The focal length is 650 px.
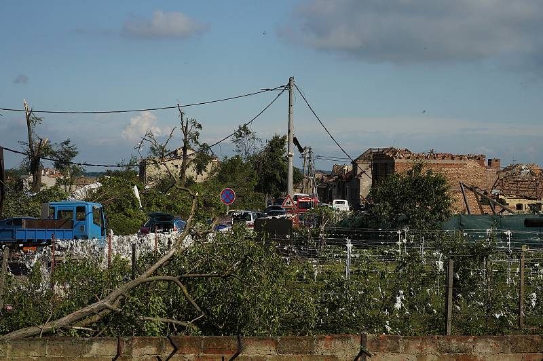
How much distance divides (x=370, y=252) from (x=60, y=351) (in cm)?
857

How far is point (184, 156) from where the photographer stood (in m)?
40.7

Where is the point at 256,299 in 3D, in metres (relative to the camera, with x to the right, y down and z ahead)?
(-0.21, 1.64, 8.95)

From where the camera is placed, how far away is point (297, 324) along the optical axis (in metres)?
9.62

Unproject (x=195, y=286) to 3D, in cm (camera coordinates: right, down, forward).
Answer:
(-109, 151, 930)

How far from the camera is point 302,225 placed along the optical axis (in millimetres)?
25312

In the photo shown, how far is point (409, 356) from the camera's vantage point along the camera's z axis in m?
7.91

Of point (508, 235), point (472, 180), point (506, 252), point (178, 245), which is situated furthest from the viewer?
point (472, 180)

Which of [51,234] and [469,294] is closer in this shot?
[469,294]

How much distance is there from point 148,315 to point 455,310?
5.49 meters

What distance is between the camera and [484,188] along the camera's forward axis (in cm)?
4944

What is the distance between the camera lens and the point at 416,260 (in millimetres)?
12422

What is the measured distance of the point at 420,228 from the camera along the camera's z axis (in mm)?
23219

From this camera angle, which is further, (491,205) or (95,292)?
(491,205)

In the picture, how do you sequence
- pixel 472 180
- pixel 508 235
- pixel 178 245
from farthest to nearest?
pixel 472 180, pixel 508 235, pixel 178 245

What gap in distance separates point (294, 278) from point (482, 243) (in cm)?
475

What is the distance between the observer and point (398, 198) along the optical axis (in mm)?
23781

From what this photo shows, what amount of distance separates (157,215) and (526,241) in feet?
55.5

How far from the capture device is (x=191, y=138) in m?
46.8

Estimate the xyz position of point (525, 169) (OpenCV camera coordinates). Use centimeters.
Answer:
(1625, -67, 4172)

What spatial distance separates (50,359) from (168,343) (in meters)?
1.36

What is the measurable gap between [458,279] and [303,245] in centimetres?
793

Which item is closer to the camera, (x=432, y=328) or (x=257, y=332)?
(x=257, y=332)
